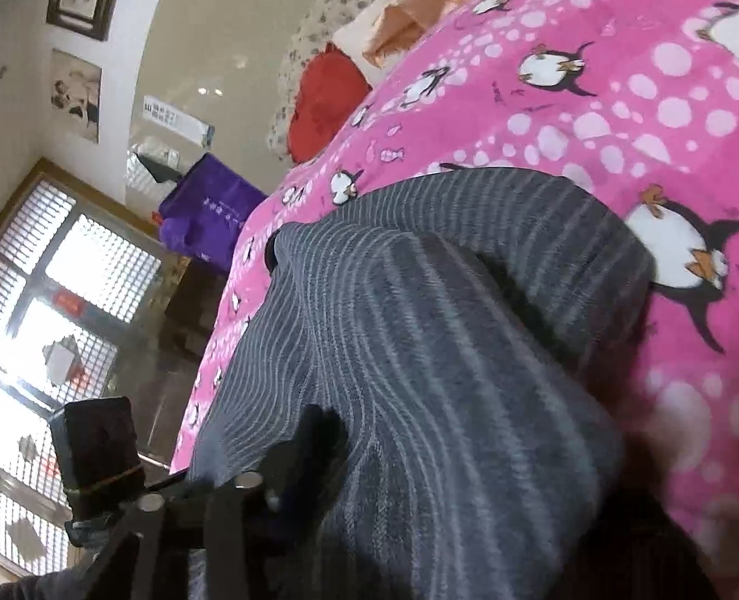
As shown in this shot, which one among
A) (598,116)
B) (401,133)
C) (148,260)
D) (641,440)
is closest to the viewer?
(641,440)

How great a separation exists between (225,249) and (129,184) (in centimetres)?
207.1

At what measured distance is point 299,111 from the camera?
89.6 cm

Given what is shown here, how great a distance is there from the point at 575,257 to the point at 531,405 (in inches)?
1.85

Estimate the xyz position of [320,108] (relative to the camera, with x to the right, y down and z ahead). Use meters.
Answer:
(-0.143, -0.539, 0.848)

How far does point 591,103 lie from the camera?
0.376ft

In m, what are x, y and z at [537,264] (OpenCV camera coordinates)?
(0.047, -0.011, 0.088)

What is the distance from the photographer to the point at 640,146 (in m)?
0.089

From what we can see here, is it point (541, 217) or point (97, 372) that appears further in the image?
point (97, 372)

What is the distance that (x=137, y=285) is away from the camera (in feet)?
7.723

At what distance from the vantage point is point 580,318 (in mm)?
76

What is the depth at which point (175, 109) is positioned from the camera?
1.450 meters

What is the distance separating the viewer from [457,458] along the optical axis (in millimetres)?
62

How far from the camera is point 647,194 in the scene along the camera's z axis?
84 mm

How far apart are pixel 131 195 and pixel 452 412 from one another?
306.0 cm

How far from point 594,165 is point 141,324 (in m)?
2.943

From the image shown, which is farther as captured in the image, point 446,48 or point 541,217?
point 446,48

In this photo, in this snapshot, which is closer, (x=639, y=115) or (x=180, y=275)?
(x=639, y=115)

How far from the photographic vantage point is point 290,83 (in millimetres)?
962

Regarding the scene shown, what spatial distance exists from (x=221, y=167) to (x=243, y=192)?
0.340 feet

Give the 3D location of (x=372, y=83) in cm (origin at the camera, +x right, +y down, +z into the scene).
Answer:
(0.1, -54.3, 73.3)

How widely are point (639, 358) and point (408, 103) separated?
239 mm

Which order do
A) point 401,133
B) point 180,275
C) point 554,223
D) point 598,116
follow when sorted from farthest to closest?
point 180,275 > point 401,133 > point 598,116 > point 554,223
